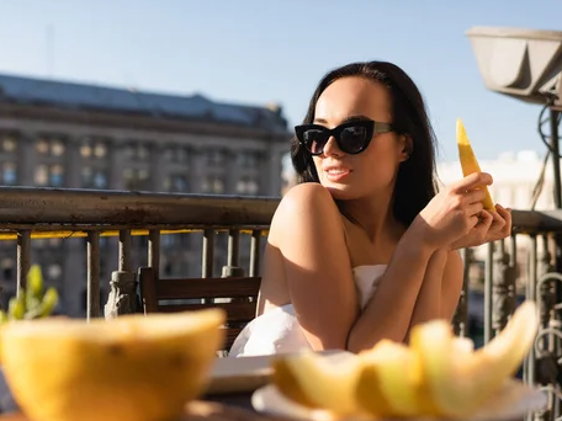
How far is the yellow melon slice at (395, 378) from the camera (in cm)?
64.8
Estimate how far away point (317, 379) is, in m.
0.675
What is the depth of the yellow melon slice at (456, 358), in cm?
66.6
